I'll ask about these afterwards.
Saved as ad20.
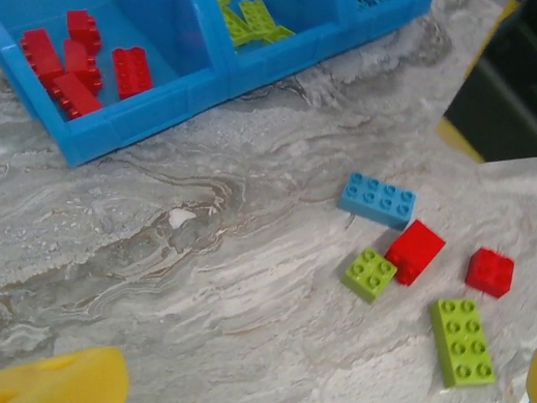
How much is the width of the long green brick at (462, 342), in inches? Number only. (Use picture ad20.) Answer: 1.5
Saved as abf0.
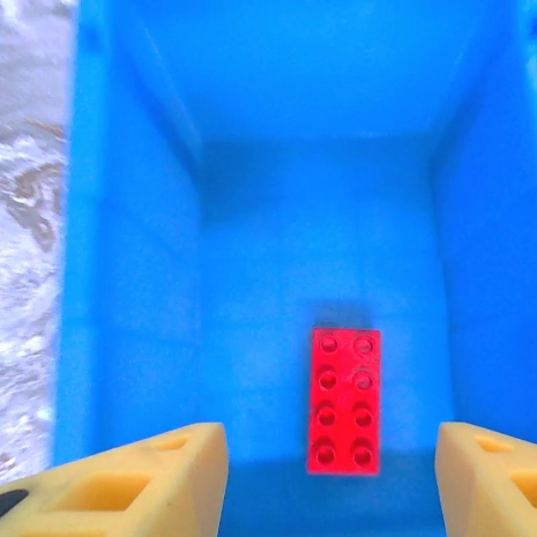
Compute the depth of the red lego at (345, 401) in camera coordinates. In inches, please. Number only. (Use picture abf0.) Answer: 8.0
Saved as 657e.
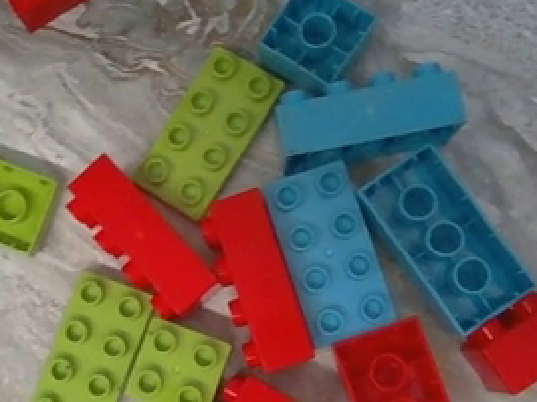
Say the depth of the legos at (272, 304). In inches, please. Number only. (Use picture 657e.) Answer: 10.7
